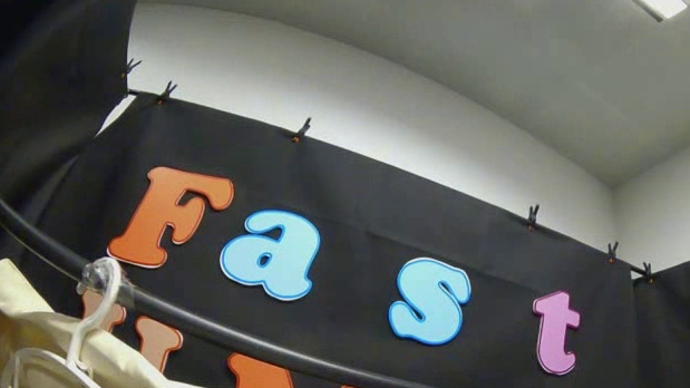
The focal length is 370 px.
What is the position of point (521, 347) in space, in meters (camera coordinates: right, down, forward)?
(0.447, 0.451, 0.761)

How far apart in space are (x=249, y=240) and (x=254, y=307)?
0.613 ft

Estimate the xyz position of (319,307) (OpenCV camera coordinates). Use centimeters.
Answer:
(-6.9, 28.9, 78.9)

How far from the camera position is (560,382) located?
702 mm

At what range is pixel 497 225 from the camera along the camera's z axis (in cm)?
99.4

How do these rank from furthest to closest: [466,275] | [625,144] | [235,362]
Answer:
[625,144] > [466,275] > [235,362]

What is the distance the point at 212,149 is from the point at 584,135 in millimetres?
2022

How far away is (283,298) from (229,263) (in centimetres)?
16.7

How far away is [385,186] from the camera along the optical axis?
1026mm

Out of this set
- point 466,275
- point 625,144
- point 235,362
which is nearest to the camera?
point 235,362

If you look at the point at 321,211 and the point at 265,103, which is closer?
the point at 321,211

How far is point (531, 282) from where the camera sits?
34.83 inches

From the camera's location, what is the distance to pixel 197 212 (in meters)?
0.893

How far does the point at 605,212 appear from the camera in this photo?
1.839 metres

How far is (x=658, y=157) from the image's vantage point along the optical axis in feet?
5.239

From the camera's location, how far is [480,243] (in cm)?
94.4

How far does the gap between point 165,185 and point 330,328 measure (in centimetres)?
63.8

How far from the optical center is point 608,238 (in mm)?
1701

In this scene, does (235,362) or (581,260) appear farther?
(581,260)

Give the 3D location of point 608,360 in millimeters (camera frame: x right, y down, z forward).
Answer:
(782, 561, 746)

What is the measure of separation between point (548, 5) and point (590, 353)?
72.36 inches

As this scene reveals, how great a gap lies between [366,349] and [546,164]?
1.811 m

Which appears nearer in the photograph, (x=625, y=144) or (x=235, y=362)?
(x=235, y=362)
